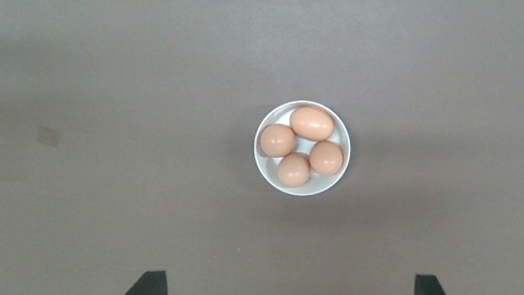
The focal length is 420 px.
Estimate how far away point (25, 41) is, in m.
0.554
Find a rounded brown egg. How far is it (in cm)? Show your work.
Pixel: (277, 139)
Endpoints: (260, 140), (296, 140)
Span in the image = 296 − 260 = 36 px
Physical span ≈ 4.5 cm
Depth = focal length × physical span / span in the image = 420 × 4.5 / 36 = 52.5 cm
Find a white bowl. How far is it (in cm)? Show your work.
Pixel: (321, 183)
Endpoints: (254, 148), (350, 148)
Span in the image = 350 − 254 = 96 px
Physical span ≈ 12.1 cm
Depth = focal length × physical span / span in the image = 420 × 12.1 / 96 = 52.9 cm
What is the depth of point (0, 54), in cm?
55.7
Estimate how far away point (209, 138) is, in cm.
56.9
